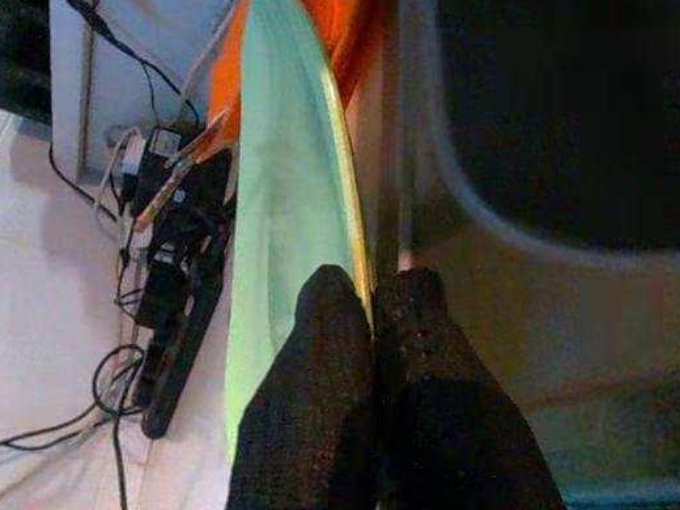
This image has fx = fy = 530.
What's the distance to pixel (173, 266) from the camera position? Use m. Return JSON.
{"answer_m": 0.591}
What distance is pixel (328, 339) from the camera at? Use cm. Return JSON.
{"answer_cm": 7.1}
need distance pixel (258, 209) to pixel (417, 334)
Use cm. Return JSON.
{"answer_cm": 16.1}
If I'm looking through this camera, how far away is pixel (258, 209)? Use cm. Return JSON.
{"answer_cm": 22.5}
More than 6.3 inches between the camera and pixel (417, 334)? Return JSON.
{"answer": false}
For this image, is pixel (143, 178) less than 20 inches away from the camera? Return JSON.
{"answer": false}
